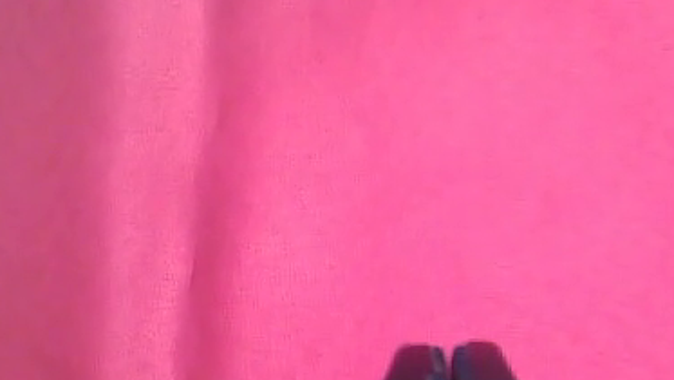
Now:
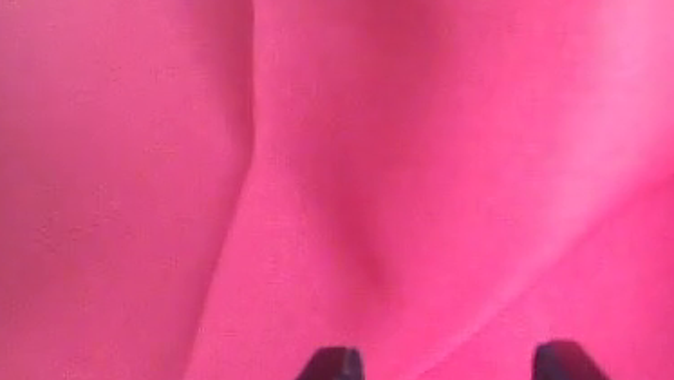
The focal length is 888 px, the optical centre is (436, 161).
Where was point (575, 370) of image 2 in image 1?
on the gripper
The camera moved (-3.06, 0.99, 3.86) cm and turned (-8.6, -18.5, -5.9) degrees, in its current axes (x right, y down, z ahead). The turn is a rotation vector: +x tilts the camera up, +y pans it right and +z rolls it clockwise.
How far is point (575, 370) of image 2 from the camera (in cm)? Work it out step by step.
In image 1: it moves with the camera, so can't triangulate
Estimated depth ~ 10.6 cm
